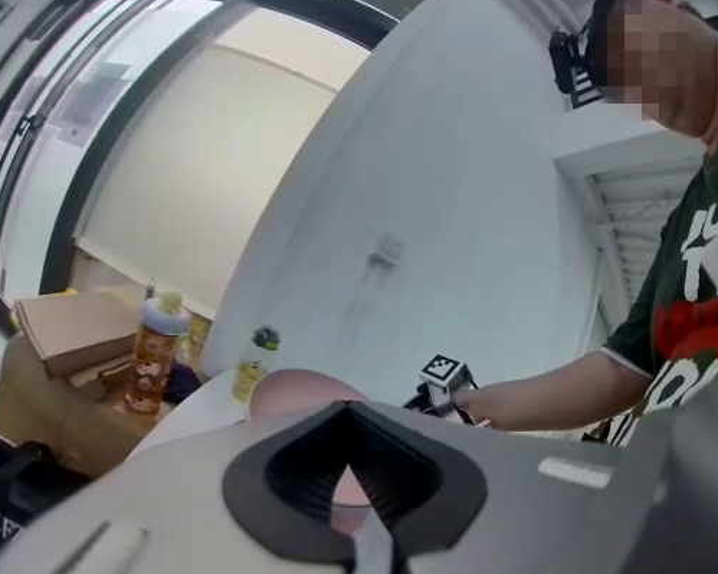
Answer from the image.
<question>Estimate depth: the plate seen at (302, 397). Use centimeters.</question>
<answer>33.8 cm</answer>
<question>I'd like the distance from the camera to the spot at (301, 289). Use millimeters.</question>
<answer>593 mm</answer>
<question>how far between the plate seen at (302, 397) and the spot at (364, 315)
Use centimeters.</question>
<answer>36.0 cm</answer>
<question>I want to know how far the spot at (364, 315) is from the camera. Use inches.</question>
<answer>26.2 in</answer>
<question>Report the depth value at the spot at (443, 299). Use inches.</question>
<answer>29.9 in</answer>
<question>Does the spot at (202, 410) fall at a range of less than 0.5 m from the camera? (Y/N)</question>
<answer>Y</answer>
